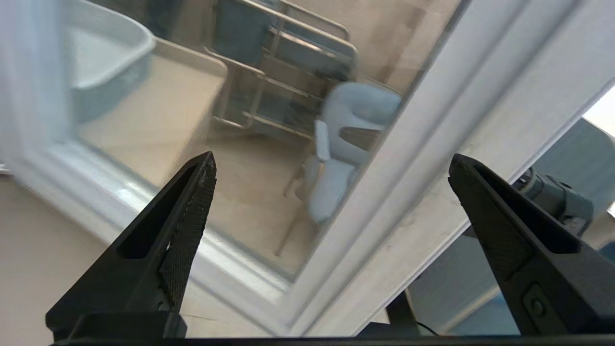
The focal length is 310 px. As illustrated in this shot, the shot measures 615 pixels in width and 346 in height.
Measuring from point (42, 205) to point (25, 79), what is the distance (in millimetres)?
150

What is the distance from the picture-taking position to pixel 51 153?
0.31 metres

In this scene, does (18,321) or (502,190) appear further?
(18,321)

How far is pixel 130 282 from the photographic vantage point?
65 mm

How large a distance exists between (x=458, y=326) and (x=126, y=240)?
143.1 centimetres

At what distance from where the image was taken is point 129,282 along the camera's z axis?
0.215ft

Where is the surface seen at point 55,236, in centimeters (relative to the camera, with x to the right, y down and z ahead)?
(-25.8, 6.2, 32.2)

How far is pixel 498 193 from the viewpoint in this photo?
95 mm

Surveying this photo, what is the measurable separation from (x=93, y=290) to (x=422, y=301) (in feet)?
4.89

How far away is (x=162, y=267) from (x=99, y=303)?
15 mm

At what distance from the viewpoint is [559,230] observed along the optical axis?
0.08 m

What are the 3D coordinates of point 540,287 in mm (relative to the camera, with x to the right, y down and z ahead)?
(56, 26, 73)

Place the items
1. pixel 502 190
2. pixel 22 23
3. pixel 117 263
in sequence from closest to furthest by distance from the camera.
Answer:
pixel 117 263
pixel 502 190
pixel 22 23

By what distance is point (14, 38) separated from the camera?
240 mm

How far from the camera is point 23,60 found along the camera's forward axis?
251 mm

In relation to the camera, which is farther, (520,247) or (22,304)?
(22,304)

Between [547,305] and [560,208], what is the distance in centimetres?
48.5

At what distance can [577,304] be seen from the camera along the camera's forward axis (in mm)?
63

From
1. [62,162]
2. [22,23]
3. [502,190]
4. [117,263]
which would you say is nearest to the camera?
[117,263]

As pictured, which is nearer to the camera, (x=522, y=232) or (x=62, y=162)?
(x=522, y=232)

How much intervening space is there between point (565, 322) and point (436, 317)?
1389 millimetres

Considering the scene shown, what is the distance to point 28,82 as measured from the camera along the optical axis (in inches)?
10.31

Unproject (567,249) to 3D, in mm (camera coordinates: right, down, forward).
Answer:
(65, 18, 76)
